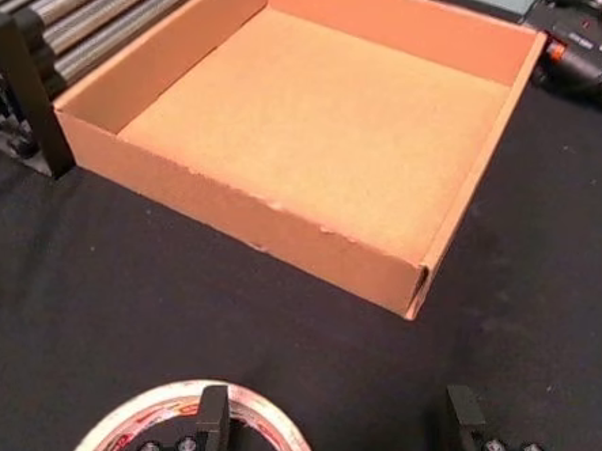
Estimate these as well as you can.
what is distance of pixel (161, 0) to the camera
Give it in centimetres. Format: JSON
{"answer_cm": 31.4}
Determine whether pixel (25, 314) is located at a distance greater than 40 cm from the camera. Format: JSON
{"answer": false}
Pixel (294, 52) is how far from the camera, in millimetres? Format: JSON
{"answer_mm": 364}
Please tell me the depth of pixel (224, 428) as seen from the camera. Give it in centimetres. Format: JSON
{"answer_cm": 16.5}
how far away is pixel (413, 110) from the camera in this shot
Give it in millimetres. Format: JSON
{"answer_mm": 325}
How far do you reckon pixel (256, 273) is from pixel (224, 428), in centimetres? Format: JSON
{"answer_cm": 9.4}
